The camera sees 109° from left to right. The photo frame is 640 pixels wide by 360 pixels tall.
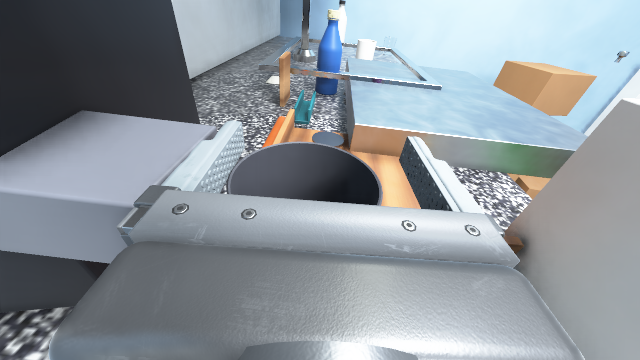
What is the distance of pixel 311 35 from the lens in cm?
163.9

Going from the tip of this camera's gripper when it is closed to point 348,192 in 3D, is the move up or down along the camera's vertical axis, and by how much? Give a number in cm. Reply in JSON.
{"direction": "down", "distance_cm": 3.6}

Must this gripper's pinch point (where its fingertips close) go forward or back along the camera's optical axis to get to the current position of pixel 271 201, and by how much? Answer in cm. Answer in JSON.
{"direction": "back", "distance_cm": 8.5}

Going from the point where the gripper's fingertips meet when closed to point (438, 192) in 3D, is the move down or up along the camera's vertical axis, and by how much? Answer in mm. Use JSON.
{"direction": "down", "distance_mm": 33}

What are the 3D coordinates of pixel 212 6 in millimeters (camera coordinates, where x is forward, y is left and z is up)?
(708, 329, 530)

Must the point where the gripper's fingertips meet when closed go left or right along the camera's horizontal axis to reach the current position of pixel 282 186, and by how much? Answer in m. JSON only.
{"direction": "left", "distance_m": 0.034}

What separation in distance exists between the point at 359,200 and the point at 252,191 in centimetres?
7.8

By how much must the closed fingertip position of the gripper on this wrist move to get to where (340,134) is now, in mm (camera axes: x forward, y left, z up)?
(301, -38, 64)

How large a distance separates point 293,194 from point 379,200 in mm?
92

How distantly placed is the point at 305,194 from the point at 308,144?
49mm

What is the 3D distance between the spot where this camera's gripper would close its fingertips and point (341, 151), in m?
0.015

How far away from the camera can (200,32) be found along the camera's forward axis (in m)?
0.662

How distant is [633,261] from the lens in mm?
151

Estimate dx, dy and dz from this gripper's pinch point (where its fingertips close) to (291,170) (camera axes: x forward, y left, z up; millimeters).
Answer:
(23, 26, -19)

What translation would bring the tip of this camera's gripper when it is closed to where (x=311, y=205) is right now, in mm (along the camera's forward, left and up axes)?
(-85, 6, -35)

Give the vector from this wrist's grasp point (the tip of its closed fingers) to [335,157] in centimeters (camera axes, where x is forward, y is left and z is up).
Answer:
(1.2, -0.9, -1.0)

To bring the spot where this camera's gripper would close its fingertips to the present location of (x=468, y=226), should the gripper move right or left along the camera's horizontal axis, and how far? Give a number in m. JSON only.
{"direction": "right", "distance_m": 0.045}

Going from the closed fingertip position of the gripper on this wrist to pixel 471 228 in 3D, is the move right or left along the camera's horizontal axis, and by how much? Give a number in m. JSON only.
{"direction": "right", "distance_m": 0.046}

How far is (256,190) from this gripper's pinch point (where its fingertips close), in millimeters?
62

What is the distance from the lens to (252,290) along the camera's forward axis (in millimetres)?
52
